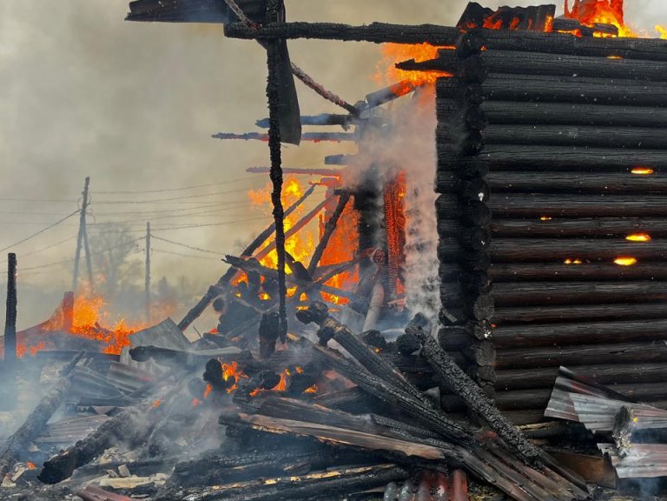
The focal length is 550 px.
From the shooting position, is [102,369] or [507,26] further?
[102,369]

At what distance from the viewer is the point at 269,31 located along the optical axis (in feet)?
23.5

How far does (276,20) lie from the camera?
23.8 feet

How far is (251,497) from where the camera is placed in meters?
5.58

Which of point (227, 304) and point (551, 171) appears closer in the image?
point (551, 171)

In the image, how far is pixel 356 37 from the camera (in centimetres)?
727

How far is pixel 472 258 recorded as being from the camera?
715cm

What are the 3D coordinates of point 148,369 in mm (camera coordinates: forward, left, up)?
(11086, 3628, -2335)

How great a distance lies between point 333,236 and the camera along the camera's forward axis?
75.9 ft

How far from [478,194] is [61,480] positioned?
19.4ft

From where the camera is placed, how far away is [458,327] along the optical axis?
23.7 feet

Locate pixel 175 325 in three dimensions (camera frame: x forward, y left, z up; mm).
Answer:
(11751, 3297, -1574)

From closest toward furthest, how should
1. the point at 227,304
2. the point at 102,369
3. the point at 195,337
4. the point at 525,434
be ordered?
1. the point at 525,434
2. the point at 102,369
3. the point at 227,304
4. the point at 195,337

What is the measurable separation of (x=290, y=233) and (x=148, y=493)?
1303 cm

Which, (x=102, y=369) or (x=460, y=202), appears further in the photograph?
(x=102, y=369)

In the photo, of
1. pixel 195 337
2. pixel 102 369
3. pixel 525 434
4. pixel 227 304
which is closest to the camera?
pixel 525 434

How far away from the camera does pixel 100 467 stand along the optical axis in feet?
23.3

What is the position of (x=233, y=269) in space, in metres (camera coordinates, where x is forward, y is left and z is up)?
(14.59, 2.61, -0.49)

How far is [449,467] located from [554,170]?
13.3 feet

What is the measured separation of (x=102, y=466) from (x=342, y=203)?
9.80m

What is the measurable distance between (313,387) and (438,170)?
3472 millimetres

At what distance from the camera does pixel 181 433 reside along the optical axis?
7957 mm

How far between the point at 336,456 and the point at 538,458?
2.26 m
